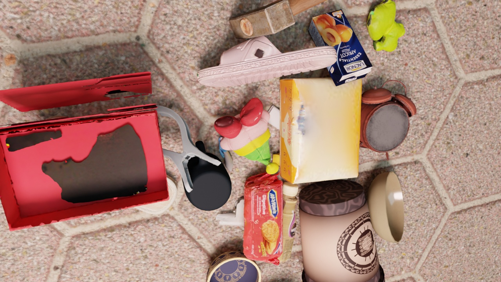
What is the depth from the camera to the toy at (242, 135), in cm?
67.0
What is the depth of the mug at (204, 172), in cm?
65.7
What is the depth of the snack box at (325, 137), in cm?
68.7
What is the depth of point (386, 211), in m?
0.757
